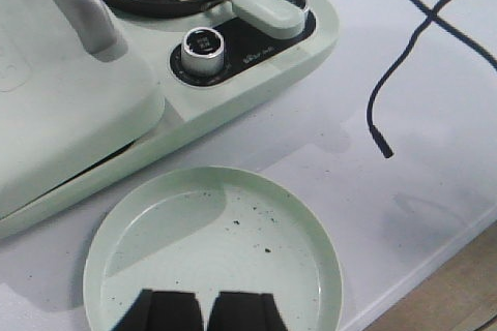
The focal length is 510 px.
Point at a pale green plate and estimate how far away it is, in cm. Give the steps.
Pixel: (203, 231)
Endpoints: (91, 246), (340, 275)
Size in pixels = √((340 − 91)² + (275 − 246)²) = 251 px
Actual size ≈ 18.3 cm
Depth = focal length × actual size / size in pixels = 510 × 18.3 / 251 = 37.2 cm
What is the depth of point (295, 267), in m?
0.386
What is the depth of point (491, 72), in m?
0.489
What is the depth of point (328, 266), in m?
0.381
